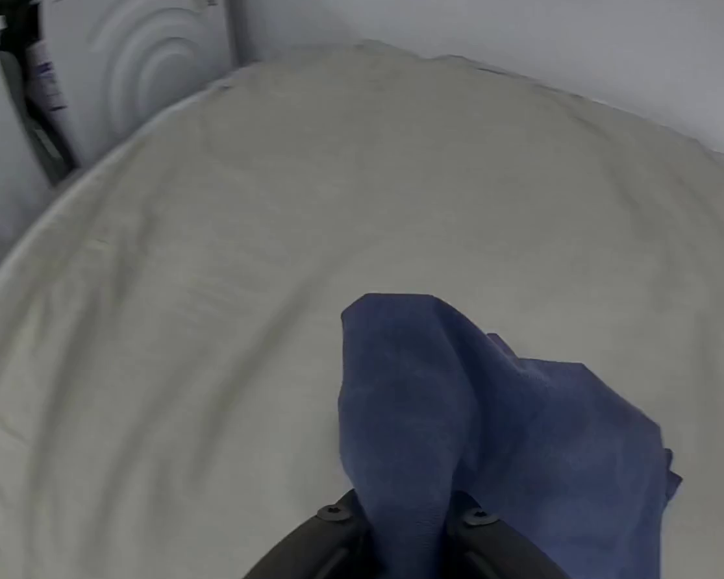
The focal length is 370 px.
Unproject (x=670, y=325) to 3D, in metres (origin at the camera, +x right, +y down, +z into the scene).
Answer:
(0.269, 0.025, 0.246)

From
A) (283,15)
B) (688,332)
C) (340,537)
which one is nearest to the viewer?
(340,537)

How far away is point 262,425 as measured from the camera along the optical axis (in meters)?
0.220

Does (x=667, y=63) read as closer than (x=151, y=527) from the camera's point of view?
No

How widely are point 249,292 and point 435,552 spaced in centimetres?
24.6

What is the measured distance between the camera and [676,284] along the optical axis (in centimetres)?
27.6

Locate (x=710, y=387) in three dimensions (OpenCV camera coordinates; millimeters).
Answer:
(286, 74, 204)

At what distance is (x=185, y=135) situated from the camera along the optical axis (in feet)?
1.657

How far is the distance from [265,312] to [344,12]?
99.0cm

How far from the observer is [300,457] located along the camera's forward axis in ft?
0.675

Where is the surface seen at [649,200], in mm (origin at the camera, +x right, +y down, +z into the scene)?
(367, -129, 375)

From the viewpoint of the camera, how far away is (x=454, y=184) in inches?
14.78

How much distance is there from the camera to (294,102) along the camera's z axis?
1.828ft

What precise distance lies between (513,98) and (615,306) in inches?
19.63

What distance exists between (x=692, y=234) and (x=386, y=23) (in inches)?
35.53

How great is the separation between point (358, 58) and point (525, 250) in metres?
0.682

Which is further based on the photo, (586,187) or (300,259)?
(586,187)

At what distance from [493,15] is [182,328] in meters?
0.957

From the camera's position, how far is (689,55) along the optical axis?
1.759ft

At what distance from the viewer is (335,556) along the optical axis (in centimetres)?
6.8

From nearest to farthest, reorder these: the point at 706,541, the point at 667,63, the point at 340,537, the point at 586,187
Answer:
the point at 340,537, the point at 706,541, the point at 586,187, the point at 667,63

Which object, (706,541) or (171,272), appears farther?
(171,272)

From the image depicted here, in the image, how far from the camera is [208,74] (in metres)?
0.876
